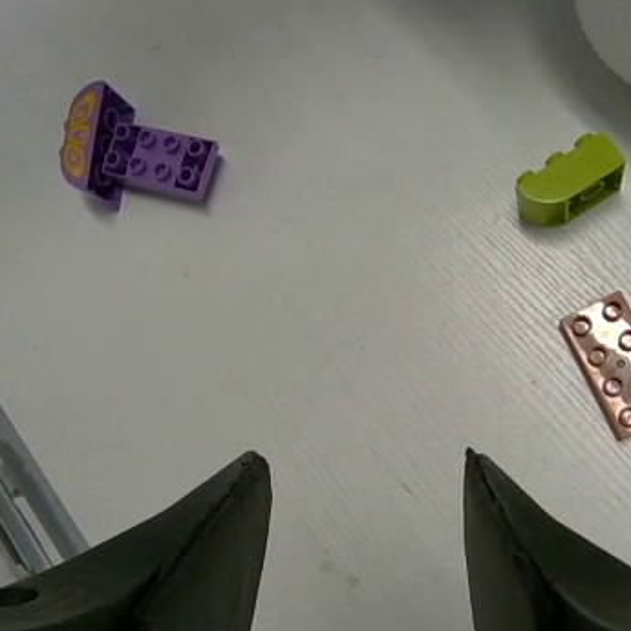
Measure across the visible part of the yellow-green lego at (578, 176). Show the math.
True size ≈ 5.3 cm
Edge pixels: (520, 214), (619, 151)
Apparent size = sqrt((619 - 520)^2 + (214 - 151)^2) = 117 px
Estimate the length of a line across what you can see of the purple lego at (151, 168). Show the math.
True size ≈ 8.9 cm
Edge pixels: (66, 122), (204, 197)
Apparent size = sqrt((204 - 66)^2 + (197 - 122)^2) = 157 px
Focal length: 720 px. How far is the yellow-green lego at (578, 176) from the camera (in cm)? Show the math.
Distance = focal length * true size / apparent size = 720 * 5.3 / 117 = 32.6 cm
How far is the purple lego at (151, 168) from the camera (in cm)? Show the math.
Distance = focal length * true size / apparent size = 720 * 8.9 / 157 = 40.8 cm
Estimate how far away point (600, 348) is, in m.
0.334
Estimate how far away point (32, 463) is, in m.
0.404
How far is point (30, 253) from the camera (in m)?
0.424
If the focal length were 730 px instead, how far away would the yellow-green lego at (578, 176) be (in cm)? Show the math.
Distance = focal length * true size / apparent size = 730 * 5.3 / 117 = 33.1 cm
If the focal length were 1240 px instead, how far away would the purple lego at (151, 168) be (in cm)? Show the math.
Distance = focal length * true size / apparent size = 1240 * 8.9 / 157 = 70.3 cm
